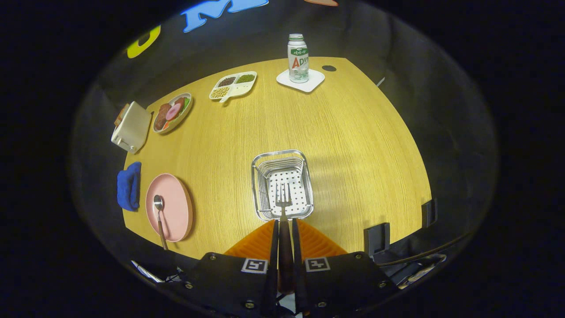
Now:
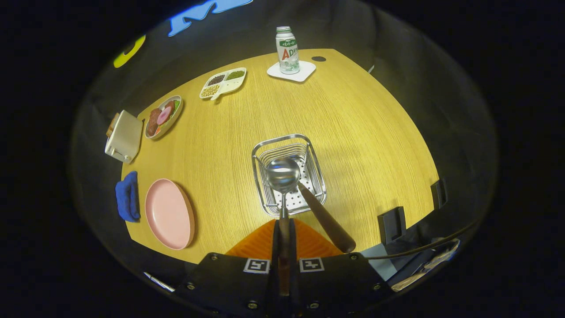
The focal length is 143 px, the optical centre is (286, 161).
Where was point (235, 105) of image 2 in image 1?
[243, 110]
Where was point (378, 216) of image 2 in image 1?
[365, 229]
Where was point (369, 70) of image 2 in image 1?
[378, 83]
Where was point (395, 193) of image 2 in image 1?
[384, 209]
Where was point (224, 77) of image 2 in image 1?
[235, 79]
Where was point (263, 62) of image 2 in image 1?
[274, 68]
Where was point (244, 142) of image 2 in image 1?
[247, 147]
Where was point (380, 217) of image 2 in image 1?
[366, 231]
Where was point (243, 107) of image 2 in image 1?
[250, 113]
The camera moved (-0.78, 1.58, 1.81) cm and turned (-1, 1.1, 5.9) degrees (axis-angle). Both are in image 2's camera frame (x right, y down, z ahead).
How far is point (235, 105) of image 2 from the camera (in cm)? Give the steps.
Same point in image 1: (243, 110)
Lens distortion: too large to triangulate
Estimated depth ≈ 33.6 cm
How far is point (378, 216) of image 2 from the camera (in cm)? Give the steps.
Same point in image 1: (365, 229)
Lens distortion: too large to triangulate
Estimated depth ≈ 19.9 cm
